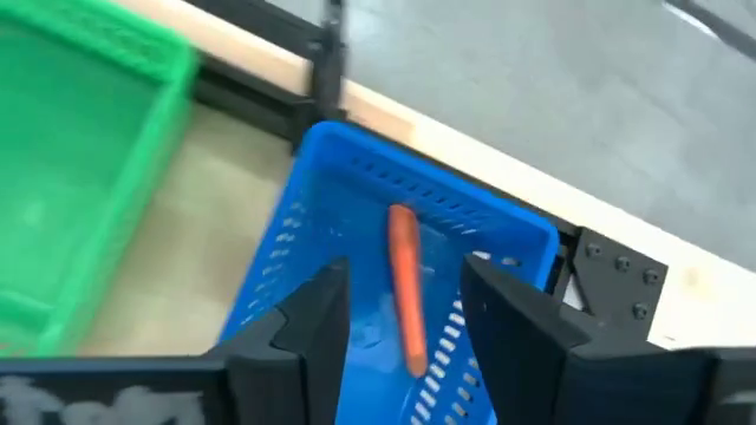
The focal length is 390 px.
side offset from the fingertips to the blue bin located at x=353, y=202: Left 2.2 cm.
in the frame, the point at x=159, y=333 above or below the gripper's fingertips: Below.
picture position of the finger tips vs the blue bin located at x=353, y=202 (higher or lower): Lower.
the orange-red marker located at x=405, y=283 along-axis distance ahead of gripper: 7.2 cm.
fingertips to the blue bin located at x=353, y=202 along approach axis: 9.2 cm.
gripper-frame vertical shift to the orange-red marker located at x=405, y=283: Down 4.7 cm.
